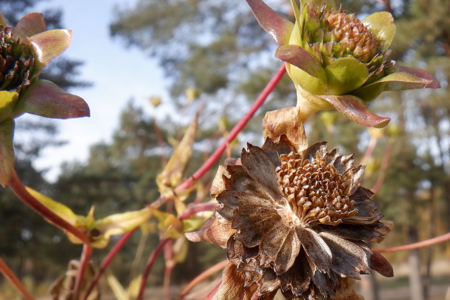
The red stem at (x=234, y=130) to the seed cluster at (x=314, y=190), how far?
Answer:
roughly 2.7 centimeters
Is the seed cluster at (x=314, y=190) or is the green leaf at (x=178, y=160) the farther one from the camera?
Answer:
the green leaf
Figure out the length of the seed cluster at (x=314, y=190).
Answer:
roughly 1.5 centimeters
